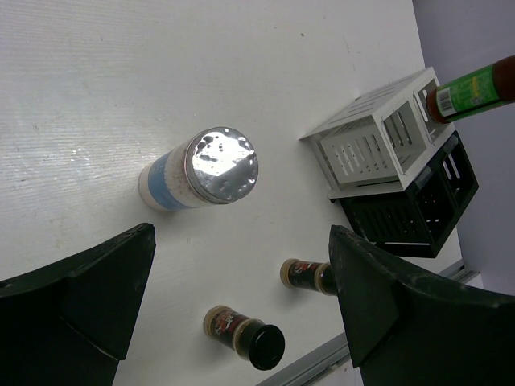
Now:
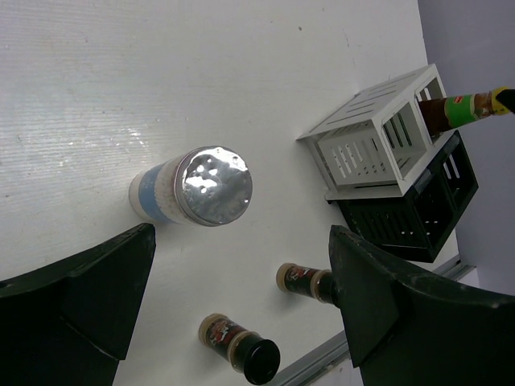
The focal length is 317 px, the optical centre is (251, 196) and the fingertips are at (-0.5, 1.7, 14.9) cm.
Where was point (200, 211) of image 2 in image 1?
[209, 187]
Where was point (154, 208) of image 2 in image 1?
[164, 192]
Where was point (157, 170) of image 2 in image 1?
[167, 155]
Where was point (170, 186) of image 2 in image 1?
[180, 167]
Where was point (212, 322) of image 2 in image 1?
[217, 313]
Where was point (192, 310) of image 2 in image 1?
[197, 301]
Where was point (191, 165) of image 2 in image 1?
[200, 143]
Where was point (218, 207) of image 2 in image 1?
[226, 184]
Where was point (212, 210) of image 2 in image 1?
[221, 186]
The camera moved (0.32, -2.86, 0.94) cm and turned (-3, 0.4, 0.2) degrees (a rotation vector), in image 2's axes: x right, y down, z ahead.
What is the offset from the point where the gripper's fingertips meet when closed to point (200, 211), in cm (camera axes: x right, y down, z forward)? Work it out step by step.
Same point in image 1: (209, 187)
Lens distortion: small
With the camera's turn undone = (209, 187) rotated by (3, -0.4, -0.2) degrees = (207, 170)
Parallax in y = 170 - 211 = -41 px
Pixels from centre = 170 - 196 = -26 px
Depth = (focal length * move down - pixels from centre * move ahead) / parallax = (317 * (-2.86) - (-26) * 0.94) / (-41) = (-906.62 - (-24.44)) / (-41) = -882.18 / (-41) = 21.5 cm
Right of the camera = (x - centre x) * depth / focal length = (200 - 251) * 21.5 / 317 = -3.5 cm
Down from the camera = (y - centre y) * depth / focal length = (211 - 196) * 21.5 / 317 = 1.0 cm
Offset = (right, down, depth) - fingertips = (-3.5, 1.0, 21.5) - (-0.5, 1.7, 14.9) = (-3.0, -0.7, 6.6) cm
Between the fingers? no
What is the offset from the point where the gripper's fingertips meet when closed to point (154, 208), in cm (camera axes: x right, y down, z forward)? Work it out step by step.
Same point in image 1: (164, 192)
Lens distortion: small
With the camera's turn undone = (164, 192) rotated by (3, -0.4, -0.2) degrees = (161, 176)
Parallax in y = 176 - 208 = -32 px
Pixels from centre = 176 - 196 = -20 px
Depth = (focal length * move down - pixels from centre * move ahead) / parallax = (317 * (-2.86) - (-20) * 0.94) / (-32) = (-906.62 - (-18.8)) / (-32) = -887.82 / (-32) = 27.7 cm
Right of the camera = (x - centre x) * depth / focal length = (154 - 251) * 27.7 / 317 = -8.5 cm
Down from the camera = (y - centre y) * depth / focal length = (208 - 196) * 27.7 / 317 = 1.0 cm
Offset = (right, down, depth) - fingertips = (-8.5, 1.0, 27.7) - (-0.5, 1.7, 14.9) = (-8.0, -0.7, 12.8) cm
Between the fingers? no
